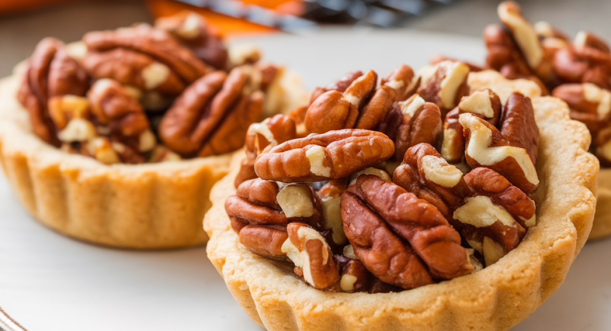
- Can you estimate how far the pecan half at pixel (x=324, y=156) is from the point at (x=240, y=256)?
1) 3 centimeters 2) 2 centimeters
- 1
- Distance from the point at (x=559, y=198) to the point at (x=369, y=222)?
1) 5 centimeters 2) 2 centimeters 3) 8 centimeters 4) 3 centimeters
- 1
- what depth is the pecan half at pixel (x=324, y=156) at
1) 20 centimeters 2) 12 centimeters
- 1
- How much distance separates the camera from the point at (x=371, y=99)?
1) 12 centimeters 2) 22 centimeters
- 2
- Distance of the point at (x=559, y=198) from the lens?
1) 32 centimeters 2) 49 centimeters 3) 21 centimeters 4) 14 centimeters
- 3
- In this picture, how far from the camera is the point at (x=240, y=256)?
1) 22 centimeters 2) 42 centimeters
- 1
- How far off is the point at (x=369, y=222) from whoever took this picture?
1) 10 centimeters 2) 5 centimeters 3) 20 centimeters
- 3
